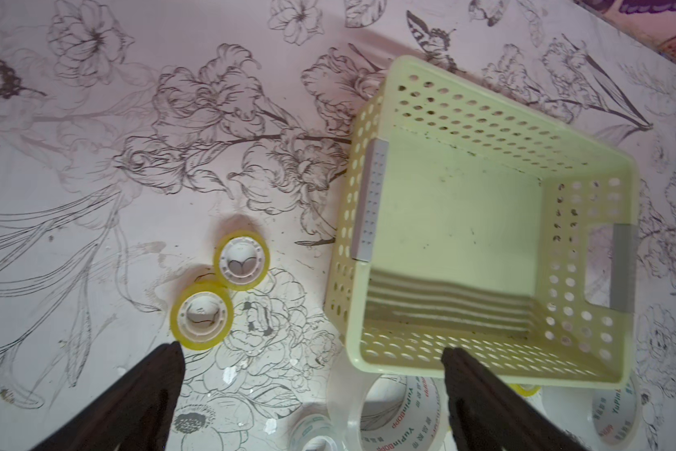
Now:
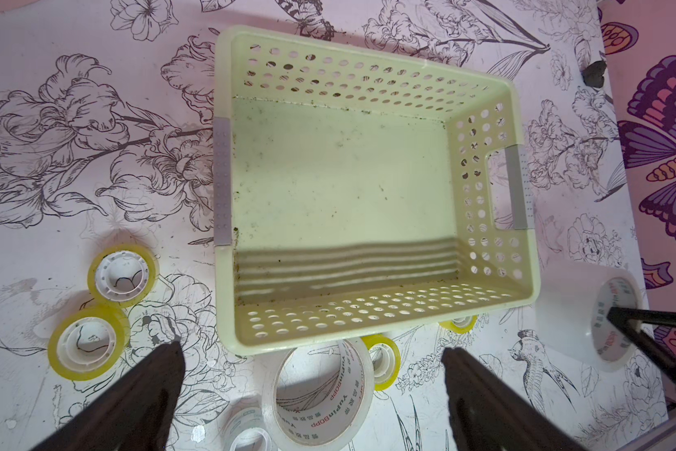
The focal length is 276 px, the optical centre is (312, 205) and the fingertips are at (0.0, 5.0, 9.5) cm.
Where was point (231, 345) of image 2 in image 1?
[356, 358]
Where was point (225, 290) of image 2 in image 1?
[360, 304]
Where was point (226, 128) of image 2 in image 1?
[385, 151]
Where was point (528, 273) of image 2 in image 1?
[619, 356]
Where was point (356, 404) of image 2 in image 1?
[426, 441]
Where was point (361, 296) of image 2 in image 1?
[439, 333]
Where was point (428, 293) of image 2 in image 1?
[501, 347]
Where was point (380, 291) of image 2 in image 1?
[454, 333]
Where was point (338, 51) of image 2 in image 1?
[487, 97]
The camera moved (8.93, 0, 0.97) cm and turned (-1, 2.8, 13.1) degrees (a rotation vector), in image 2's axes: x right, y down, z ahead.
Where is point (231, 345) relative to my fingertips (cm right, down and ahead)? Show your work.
Match in image 1: (356, 358)
Lens distortion: small
Corrected for the turn = (356, 358) rotated by (1, -2.8, -13.1) degrees = (374, 338)
Shift in x = 374 - 231 = 143 px
Pixels from centre = 374 - 312 = 62 px
Depth = (focal length * move right - pixels from centre * move ahead) / shift = (276 * 8.93 - 62 * 0.97) / 143 = (2464.68 - 60.14) / 143 = 2404.54 / 143 = 16.8 cm
Right of the camera ≈ -4.9 cm
Down from the camera ≈ 8.0 cm
Offset = (right, down, depth) - fingertips = (-4.9, 8.0, 16.8) - (0.0, 5.0, 9.5) = (-4.9, 3.0, 7.3) cm
If I closed now, would that point be between the fingertips? no
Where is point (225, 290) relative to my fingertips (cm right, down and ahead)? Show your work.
Match in image 1: (360, 304)
Lens distortion: small
Corrected for the turn = (360, 304) rotated by (1, -2.8, -13.1) degrees = (366, 286)
Shift in x = 366 - 225 = 141 px
Pixels from centre = 366 - 312 = 54 px
Depth = (focal length * move right - pixels from centre * move ahead) / shift = (276 * 8.93 - 54 * 0.97) / 141 = (2464.68 - 52.38) / 141 = 2412.3 / 141 = 17.1 cm
Right of the camera ≈ -5.4 cm
Down from the camera ≈ 4.9 cm
Offset = (right, down, depth) - fingertips = (-5.4, 4.9, 17.1) - (0.0, 5.0, 9.5) = (-5.4, -0.1, 7.6) cm
If I closed now, would that point be between the fingertips? no
